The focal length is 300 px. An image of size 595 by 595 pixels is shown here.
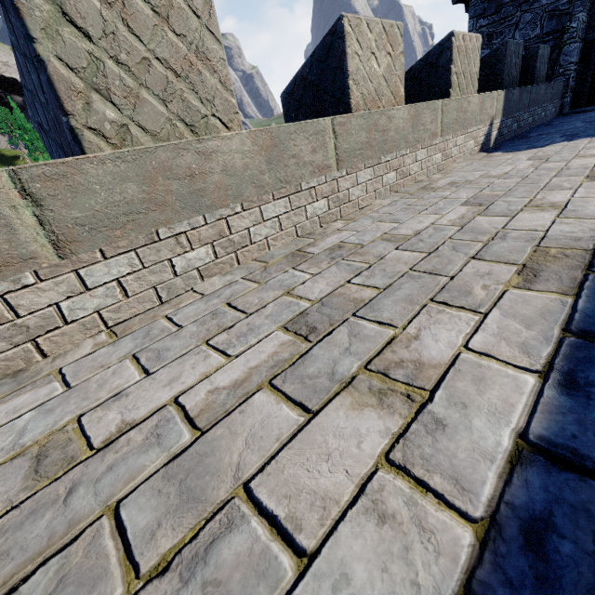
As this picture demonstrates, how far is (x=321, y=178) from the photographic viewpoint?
319 cm

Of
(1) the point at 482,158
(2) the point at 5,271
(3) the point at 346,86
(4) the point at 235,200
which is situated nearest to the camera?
(2) the point at 5,271

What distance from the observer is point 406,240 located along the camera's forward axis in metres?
2.52

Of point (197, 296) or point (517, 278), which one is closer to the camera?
point (517, 278)

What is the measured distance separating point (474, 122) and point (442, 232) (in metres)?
4.74

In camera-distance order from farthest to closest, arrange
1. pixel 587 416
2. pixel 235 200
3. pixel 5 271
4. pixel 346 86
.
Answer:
1. pixel 346 86
2. pixel 235 200
3. pixel 5 271
4. pixel 587 416

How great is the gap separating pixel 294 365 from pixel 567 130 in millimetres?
9282

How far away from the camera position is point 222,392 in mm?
1322

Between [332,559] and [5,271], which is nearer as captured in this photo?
[332,559]

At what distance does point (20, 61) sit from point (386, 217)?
3.17 m

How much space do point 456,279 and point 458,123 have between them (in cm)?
486

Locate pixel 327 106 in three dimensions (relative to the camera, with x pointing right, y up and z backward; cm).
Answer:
(39, 247, -385)

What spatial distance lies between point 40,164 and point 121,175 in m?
0.40

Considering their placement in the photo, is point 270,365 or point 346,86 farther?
point 346,86

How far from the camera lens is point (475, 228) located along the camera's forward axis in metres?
2.46

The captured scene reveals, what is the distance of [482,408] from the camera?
1.00 meters

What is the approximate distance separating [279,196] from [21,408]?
237 centimetres

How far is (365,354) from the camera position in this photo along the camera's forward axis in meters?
1.35

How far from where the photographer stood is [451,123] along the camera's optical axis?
5.00m

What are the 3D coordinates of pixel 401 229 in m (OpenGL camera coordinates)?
(0.98, 0.64, -2.80)

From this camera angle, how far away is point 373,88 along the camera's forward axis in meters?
3.86

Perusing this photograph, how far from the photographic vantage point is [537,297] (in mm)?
1498

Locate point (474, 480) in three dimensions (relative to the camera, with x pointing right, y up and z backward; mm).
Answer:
(486, -502, -817)
